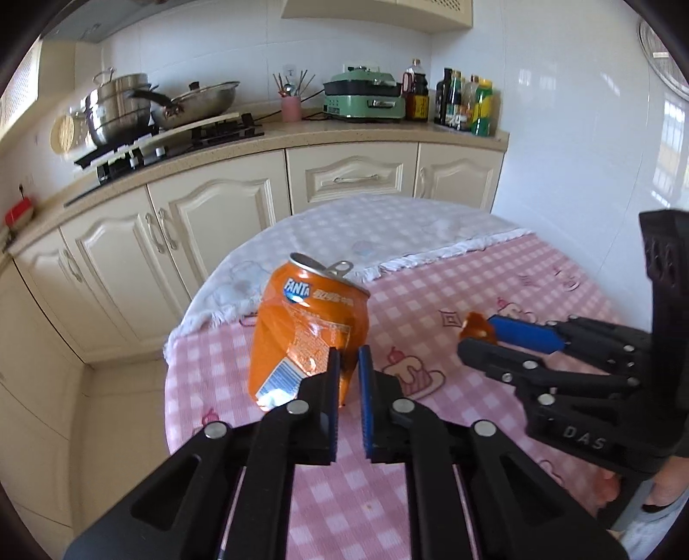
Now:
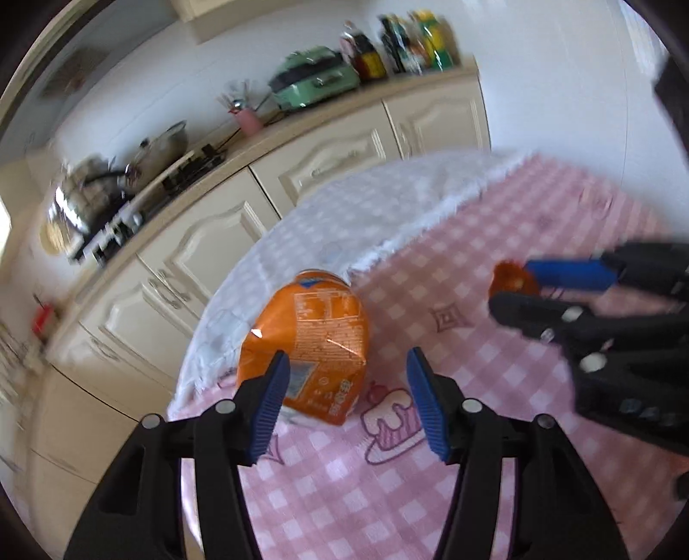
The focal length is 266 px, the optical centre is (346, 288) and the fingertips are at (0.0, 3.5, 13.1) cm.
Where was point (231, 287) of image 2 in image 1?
[260, 246]
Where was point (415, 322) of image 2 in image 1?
[428, 316]
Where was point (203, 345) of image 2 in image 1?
[224, 285]
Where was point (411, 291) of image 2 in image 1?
[426, 295]
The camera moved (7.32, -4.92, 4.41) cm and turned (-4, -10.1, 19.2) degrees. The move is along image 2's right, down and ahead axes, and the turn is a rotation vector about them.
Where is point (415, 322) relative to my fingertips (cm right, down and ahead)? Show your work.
Same point in image 1: (428, 316)
Lens distortion: small
Corrected for the turn = (428, 316) rotated by (4, 10.1, -19.2) degrees = (484, 260)
Shift in x = 484 − 415 = 69 px
Pixels from centre = 484 − 346 = 138 px
Depth = (focal length × move right − pixels from centre × move ahead) / shift = (266 × 7.32 − 138 × 4.41) / 69 = (1947.12 − 608.58) / 69 = 1338.54 / 69 = 19.4 cm
Right of the camera ≈ 5.2 cm
Down from the camera ≈ 2.6 cm
From the fingertips = (right, down, depth) − fingertips = (5.2, 2.6, 19.4) − (0.0, 3.5, 13.1) = (5.2, -0.9, 6.3) cm
Between the fingers? no
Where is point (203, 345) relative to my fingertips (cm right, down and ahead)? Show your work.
Same point in image 1: (224, 285)
Lens distortion: too large to triangulate
Depth by eye ≈ 25.9 cm
Right of the camera ≈ -16.0 cm
Down from the camera ≈ 6.4 cm
From the fingertips = (right, down, depth) − fingertips = (-16.0, 6.4, 25.9) − (0.0, 3.5, 13.1) = (-16.0, 2.9, 12.8) cm
Between the fingers? no
